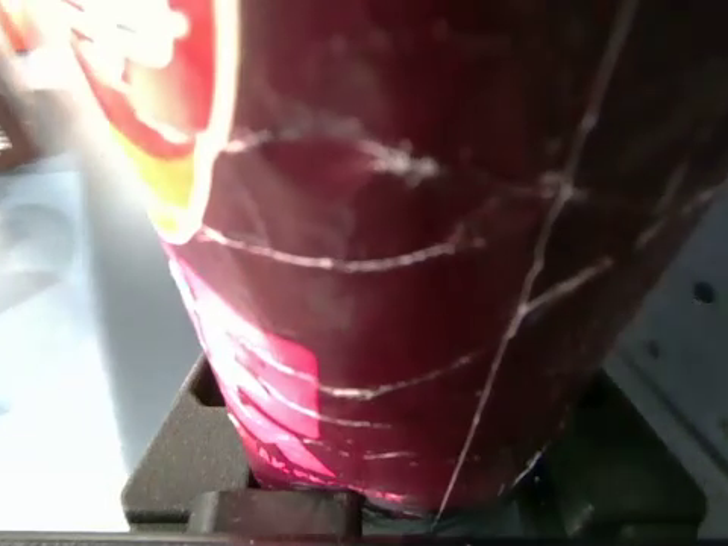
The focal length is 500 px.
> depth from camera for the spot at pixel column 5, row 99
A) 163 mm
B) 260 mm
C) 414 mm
B
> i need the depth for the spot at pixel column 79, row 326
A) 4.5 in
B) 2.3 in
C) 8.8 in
C
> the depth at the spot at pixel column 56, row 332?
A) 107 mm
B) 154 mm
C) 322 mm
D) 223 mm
D
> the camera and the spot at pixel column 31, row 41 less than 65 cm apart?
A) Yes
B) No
A
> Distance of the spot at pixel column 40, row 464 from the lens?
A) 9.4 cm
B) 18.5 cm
B
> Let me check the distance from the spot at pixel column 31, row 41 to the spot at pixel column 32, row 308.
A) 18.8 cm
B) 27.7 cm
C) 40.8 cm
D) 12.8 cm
B
